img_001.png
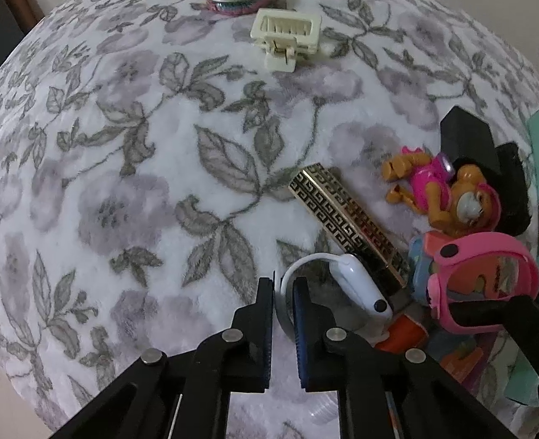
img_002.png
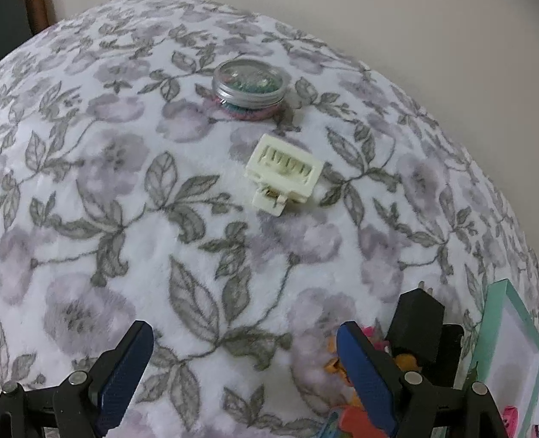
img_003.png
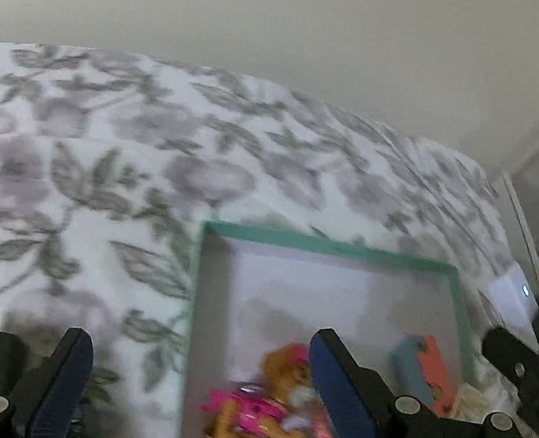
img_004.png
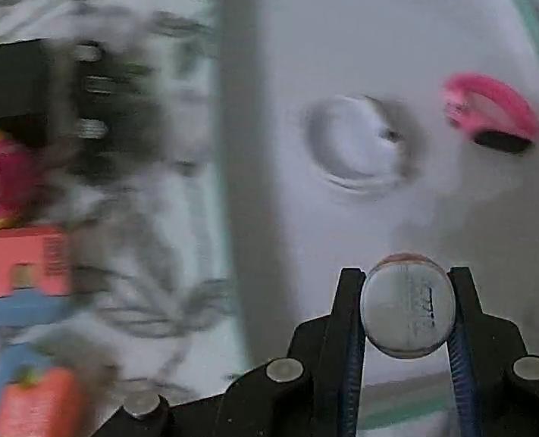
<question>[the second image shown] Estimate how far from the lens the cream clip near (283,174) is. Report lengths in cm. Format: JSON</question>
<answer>{"value_cm": 19}</answer>
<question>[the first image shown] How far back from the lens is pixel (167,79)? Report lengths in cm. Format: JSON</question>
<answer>{"value_cm": 17}</answer>
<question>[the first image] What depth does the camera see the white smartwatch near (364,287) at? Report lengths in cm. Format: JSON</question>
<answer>{"value_cm": 10}</answer>
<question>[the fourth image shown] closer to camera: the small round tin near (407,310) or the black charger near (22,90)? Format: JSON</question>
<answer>{"value": "small round tin"}</answer>
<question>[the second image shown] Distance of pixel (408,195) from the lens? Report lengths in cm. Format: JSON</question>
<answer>{"value_cm": 24}</answer>
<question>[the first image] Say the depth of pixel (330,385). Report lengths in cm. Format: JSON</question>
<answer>{"value_cm": 6}</answer>
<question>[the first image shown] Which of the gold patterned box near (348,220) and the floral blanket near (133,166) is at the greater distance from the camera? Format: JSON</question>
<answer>{"value": "floral blanket"}</answer>
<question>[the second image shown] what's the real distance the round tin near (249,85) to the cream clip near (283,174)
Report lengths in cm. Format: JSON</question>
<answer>{"value_cm": 10}</answer>
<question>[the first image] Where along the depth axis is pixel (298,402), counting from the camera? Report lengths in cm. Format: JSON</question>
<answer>{"value_cm": 12}</answer>
